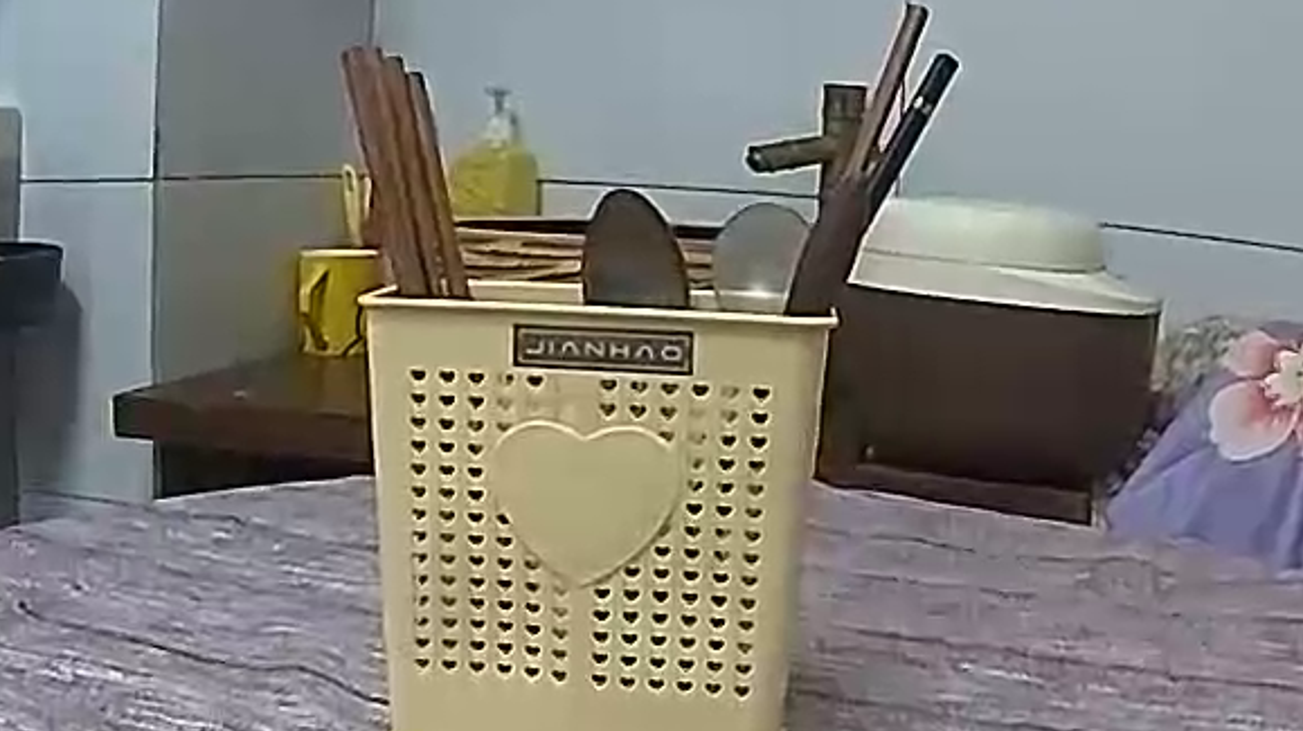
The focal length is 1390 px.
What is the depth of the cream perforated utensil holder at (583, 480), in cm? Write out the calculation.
Actual size ≈ 12.9 cm
Edge pixels: (379, 536), (797, 559)
Size in pixels = √((797 - 379)² + (559 - 536)²) = 419 px
Depth = focal length · actual size / size in pixels = 1390 · 12.9 / 419 = 42.8 cm
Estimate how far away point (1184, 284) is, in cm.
128.6
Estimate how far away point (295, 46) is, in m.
1.33
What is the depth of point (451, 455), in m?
0.42
